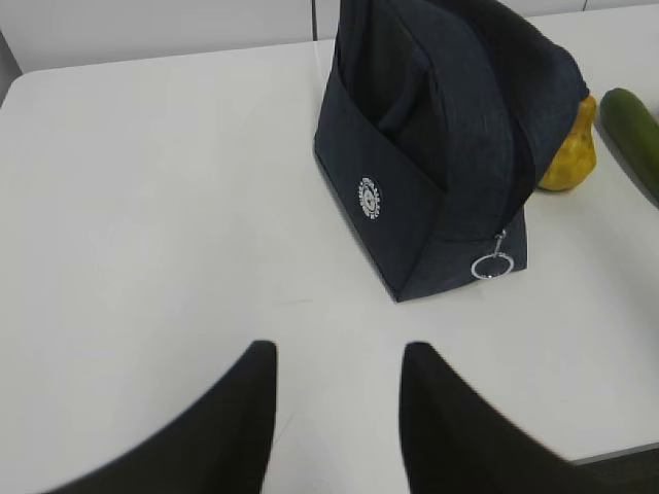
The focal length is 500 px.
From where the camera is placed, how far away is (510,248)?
1.085 feet

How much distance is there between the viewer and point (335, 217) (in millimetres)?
425

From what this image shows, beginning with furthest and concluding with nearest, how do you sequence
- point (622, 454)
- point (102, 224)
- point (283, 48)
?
point (283, 48)
point (102, 224)
point (622, 454)

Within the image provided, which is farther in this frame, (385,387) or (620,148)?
(620,148)

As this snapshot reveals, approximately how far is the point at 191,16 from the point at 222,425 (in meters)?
0.601

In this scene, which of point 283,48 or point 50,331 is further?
point 283,48

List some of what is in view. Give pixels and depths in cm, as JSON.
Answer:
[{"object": "cucumber", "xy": [635, 125], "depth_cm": 45.8}, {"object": "pear", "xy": [571, 155], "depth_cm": 40.3}]

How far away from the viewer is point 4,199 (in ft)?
1.472

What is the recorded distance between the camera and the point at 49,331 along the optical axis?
1.163ft

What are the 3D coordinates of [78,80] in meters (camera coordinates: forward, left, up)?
(0.583, 0.286, 0.170)

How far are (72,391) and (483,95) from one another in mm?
306

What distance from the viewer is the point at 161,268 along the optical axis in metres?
0.391

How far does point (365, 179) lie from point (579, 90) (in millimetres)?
145

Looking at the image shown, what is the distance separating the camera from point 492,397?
0.315m

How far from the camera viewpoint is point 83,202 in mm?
443

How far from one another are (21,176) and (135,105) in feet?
0.449

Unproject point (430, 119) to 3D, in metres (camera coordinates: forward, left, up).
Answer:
(0.283, -0.057, 0.061)

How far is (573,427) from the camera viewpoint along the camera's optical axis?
0.301 m
